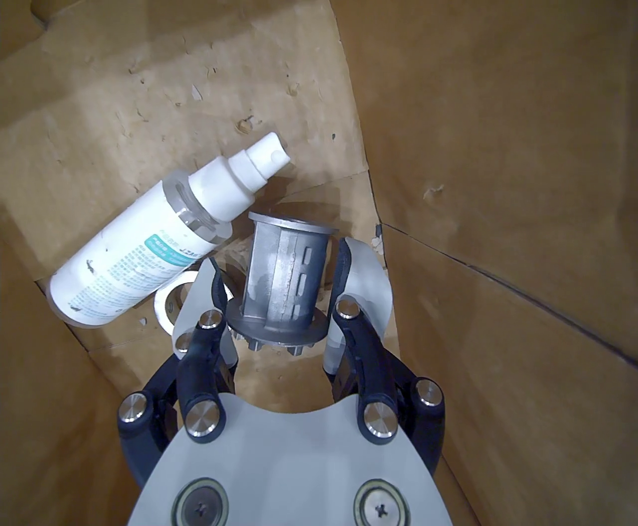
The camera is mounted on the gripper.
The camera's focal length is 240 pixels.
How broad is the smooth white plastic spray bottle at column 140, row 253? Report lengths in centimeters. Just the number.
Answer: 3.6
